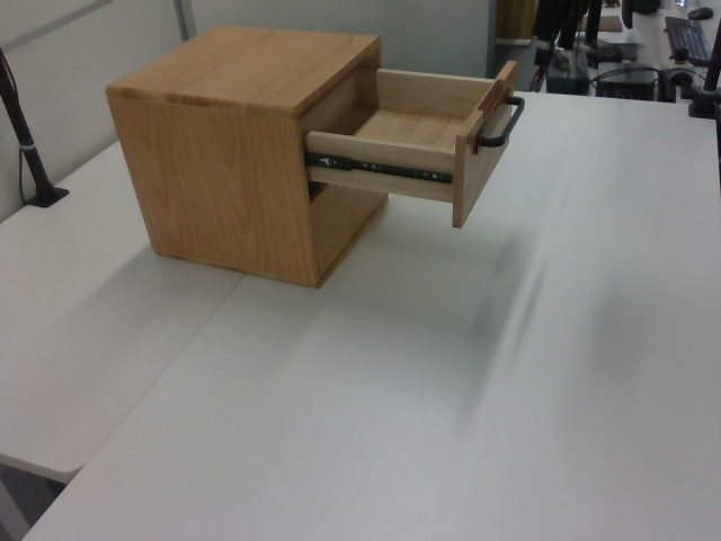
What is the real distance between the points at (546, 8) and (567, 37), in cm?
12.8
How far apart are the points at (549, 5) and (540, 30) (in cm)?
3.4
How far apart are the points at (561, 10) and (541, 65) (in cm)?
7.4
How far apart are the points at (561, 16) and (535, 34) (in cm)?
4.4
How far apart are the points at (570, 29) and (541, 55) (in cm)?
10.0
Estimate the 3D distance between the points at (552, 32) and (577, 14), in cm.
9.8
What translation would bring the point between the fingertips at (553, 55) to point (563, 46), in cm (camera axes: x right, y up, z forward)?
2.3, 2.2, 2.9
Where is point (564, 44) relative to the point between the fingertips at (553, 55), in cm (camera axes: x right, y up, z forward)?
2.4, 2.5, 2.7
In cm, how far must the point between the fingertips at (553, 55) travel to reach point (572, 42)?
4.6
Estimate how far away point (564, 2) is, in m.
0.909
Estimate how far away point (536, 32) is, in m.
0.909
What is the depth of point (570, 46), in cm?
101.0
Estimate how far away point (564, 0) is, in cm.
90.5
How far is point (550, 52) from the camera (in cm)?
93.6
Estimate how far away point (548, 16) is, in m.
0.892
